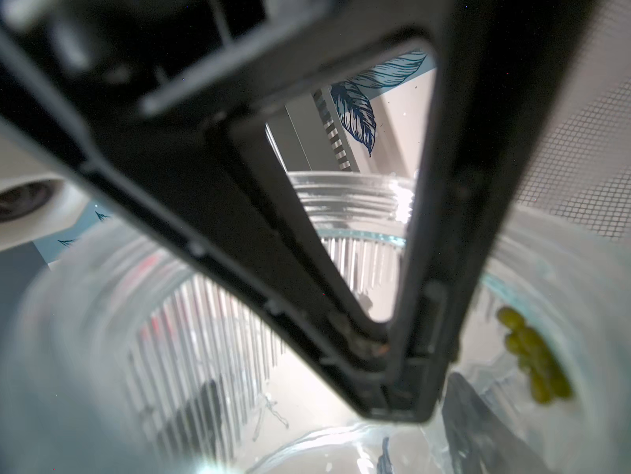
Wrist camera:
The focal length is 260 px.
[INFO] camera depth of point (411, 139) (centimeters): 47.8
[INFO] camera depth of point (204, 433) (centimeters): 7.9
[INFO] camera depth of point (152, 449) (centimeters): 7.3
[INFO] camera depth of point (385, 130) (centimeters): 47.7
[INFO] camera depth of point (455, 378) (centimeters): 15.3
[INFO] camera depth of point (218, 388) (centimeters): 8.9
